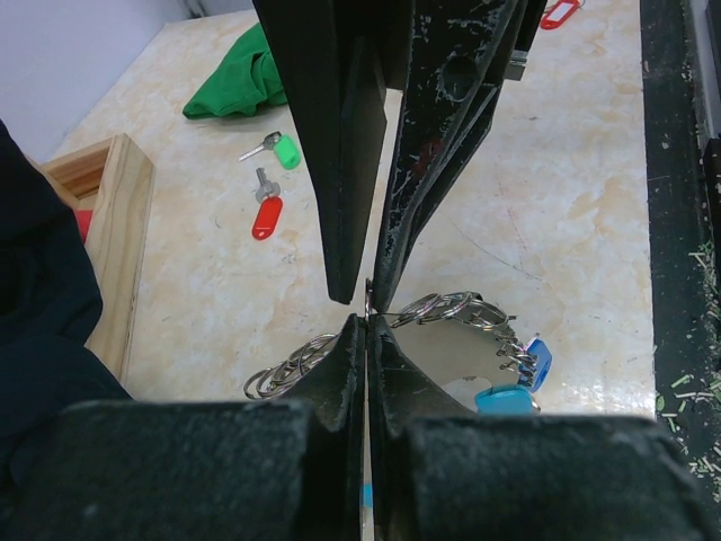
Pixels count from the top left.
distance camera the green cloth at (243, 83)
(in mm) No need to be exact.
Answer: 463 mm
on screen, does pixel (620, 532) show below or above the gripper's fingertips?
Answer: below
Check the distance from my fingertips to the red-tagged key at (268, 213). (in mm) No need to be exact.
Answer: 285 mm
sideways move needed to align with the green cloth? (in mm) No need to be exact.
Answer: 134 mm to the left
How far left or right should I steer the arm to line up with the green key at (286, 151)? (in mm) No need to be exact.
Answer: 85 mm to the left
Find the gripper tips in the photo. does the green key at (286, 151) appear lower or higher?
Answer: higher
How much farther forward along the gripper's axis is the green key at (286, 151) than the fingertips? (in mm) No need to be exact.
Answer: 298 mm
